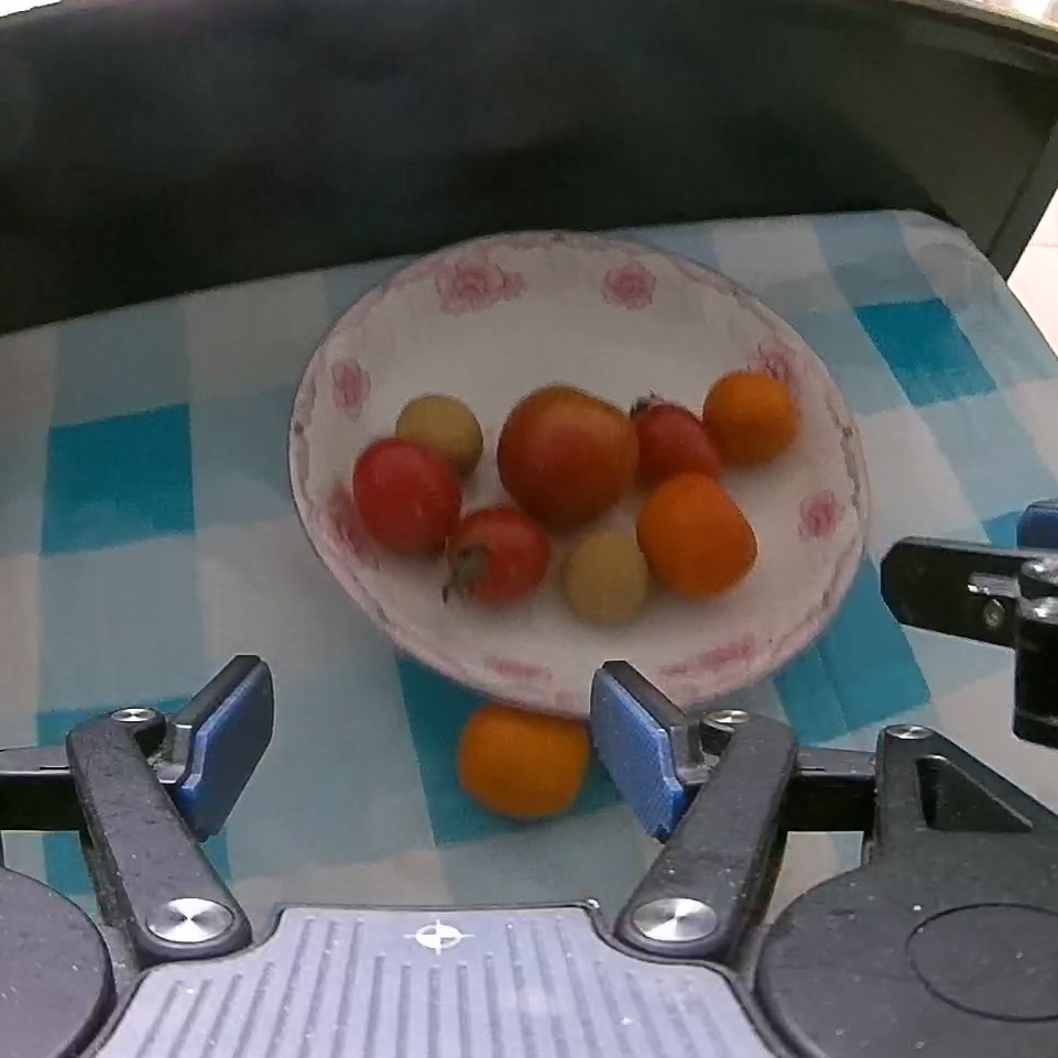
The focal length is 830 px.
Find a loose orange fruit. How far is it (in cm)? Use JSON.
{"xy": [523, 760], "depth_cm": 19.6}
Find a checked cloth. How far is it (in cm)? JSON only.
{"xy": [110, 471], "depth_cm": 27.2}
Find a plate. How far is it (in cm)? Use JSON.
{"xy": [826, 449], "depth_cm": 25.0}
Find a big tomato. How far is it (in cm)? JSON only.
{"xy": [567, 457], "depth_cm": 23.2}
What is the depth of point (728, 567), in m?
0.222
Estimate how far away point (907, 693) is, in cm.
22.9
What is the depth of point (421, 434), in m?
0.250
